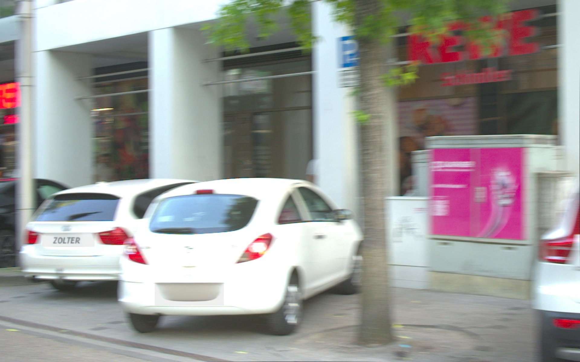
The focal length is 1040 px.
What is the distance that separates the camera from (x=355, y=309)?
11304 mm

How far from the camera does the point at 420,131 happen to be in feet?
59.3

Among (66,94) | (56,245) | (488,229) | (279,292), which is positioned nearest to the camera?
(279,292)

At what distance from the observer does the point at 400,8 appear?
1010 centimetres

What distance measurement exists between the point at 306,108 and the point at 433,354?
1560 centimetres

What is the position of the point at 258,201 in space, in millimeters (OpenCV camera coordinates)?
(-278, 227, 9779)

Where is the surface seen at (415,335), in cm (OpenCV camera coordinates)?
(123, 151, 997)

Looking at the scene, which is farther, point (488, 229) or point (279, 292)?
point (488, 229)

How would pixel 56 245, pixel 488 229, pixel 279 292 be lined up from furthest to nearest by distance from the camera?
pixel 56 245, pixel 488 229, pixel 279 292

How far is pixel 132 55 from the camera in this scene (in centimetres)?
2129

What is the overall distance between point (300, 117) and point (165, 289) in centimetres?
1491

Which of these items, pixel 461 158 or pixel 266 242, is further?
pixel 461 158

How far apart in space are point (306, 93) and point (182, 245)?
15072 mm

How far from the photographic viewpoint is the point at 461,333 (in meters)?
9.74

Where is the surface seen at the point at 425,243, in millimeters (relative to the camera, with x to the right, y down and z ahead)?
(1648, 789, 12416)

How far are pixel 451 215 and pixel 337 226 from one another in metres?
1.58

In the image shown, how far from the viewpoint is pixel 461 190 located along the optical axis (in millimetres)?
11932

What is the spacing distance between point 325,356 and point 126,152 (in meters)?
16.4

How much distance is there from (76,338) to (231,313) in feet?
5.73

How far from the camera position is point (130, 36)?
18.2 meters

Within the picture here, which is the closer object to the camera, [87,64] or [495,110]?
[495,110]

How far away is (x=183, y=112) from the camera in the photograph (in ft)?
56.2

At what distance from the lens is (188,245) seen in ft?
31.7
